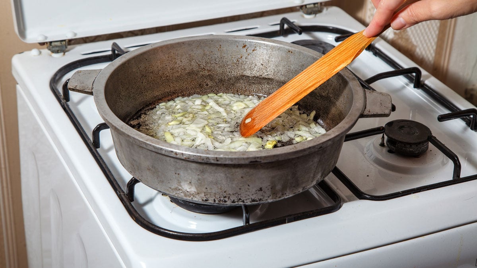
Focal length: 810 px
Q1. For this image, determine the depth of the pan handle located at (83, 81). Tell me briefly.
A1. 0.914 m or so.

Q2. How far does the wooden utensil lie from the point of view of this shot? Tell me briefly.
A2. I'd say 0.897 m.

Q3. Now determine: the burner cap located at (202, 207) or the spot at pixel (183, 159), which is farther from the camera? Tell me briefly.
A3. The burner cap located at (202, 207).

